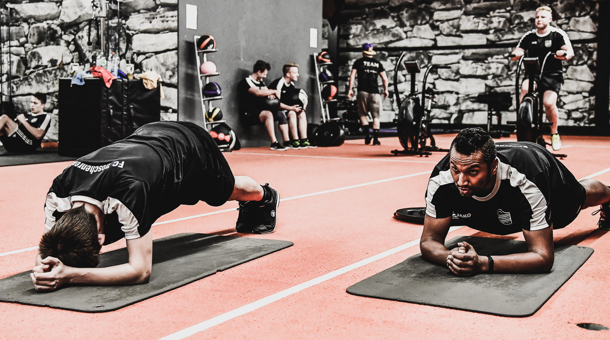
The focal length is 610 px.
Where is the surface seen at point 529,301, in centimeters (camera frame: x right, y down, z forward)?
(81, 48, 220)

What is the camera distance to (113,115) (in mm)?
7629

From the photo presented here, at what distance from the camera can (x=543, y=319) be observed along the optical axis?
2.04m

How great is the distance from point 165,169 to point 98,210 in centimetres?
34

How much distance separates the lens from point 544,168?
257 centimetres

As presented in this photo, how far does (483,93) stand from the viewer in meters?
14.1

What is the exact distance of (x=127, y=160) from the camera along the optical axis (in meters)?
2.36

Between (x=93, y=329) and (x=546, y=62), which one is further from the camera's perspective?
(x=546, y=62)

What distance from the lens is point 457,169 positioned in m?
2.35

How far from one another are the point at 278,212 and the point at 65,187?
6.68 feet

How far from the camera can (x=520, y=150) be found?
2.57 m

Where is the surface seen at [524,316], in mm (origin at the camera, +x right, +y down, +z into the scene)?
(743, 497, 2059)

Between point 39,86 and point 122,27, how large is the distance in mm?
1947

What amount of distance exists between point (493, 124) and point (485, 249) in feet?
39.2

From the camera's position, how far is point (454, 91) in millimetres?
14633

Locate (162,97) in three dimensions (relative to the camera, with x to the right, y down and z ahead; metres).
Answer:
(-1.96, -1.00, 8.38)

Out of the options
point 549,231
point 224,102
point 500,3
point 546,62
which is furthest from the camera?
point 500,3

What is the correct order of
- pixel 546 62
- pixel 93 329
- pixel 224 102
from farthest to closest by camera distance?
pixel 224 102 → pixel 546 62 → pixel 93 329

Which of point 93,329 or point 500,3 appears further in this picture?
point 500,3

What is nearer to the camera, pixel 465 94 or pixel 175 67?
pixel 175 67

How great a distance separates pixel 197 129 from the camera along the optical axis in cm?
294

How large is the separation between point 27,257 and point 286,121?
23.3 ft

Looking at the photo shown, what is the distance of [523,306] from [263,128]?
8.50m
